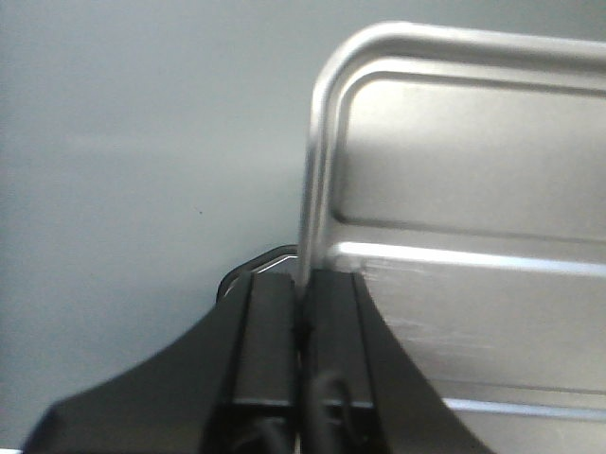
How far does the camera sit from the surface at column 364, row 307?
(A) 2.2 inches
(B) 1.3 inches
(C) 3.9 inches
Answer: (C)
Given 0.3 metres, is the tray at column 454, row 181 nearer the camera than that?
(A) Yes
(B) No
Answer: (A)
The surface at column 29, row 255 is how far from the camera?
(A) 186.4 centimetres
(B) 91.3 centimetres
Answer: (B)
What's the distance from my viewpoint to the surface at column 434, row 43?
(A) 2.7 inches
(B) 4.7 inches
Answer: (B)
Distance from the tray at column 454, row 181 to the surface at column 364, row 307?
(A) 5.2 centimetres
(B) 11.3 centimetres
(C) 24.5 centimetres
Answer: (A)
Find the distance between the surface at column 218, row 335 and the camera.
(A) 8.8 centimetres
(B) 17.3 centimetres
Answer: (A)
